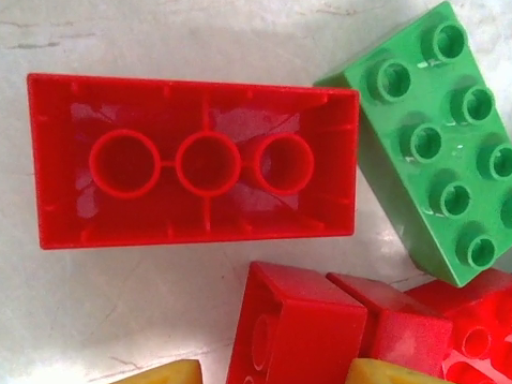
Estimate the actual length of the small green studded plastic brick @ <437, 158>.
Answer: Maybe 0.060 m.
